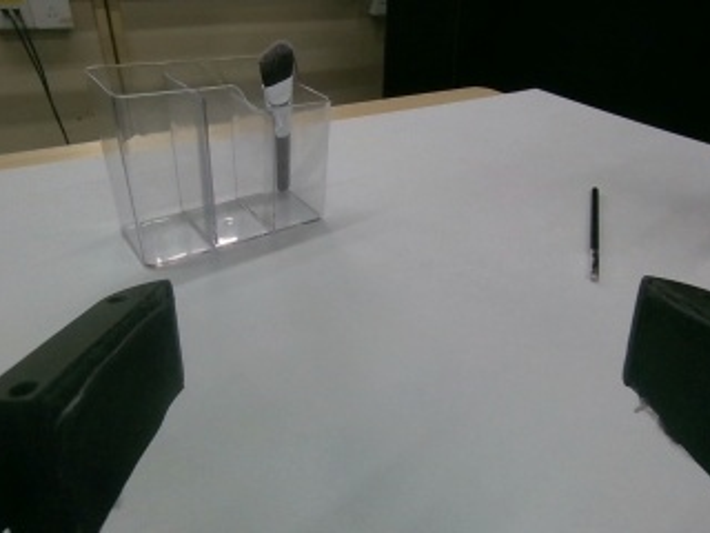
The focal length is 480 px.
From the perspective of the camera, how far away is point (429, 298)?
0.283m

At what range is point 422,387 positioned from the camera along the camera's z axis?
0.227 meters

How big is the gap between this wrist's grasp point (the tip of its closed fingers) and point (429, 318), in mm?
159

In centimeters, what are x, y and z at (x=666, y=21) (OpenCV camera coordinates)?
(64.2, -50.5, 98.1)

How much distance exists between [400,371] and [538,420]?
66 mm

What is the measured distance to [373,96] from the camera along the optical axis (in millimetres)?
2003

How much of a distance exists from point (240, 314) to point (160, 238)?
0.068m

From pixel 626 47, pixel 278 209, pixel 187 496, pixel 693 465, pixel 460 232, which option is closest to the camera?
pixel 187 496

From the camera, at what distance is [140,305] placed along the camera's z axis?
0.075m

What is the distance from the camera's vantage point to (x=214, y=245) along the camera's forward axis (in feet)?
0.981

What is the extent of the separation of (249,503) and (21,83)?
4.622 ft

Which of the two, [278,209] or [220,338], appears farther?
[278,209]

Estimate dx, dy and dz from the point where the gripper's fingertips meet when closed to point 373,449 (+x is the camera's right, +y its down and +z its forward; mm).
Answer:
(-2, 68, 84)

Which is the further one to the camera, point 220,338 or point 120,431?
point 220,338

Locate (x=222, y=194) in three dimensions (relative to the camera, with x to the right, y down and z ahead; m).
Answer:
(-0.078, -0.043, 0.286)

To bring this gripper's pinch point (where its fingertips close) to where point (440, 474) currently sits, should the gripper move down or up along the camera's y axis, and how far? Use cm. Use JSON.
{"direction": "down", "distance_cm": 7.5}

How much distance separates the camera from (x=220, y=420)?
20.3cm

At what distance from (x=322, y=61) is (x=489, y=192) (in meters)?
1.537

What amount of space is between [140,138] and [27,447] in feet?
0.713

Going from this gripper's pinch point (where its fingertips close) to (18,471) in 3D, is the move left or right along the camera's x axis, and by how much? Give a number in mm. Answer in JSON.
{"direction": "left", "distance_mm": 48}

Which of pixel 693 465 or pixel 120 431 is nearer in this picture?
pixel 120 431

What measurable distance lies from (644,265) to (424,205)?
0.527 ft

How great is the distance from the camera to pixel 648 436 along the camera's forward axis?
8.39 inches

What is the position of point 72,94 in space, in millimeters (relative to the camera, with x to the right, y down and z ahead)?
(-763, -464, 1291)

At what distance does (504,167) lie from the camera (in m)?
0.455

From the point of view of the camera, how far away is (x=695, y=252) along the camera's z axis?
351 mm

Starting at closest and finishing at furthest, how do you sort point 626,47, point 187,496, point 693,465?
point 187,496
point 693,465
point 626,47
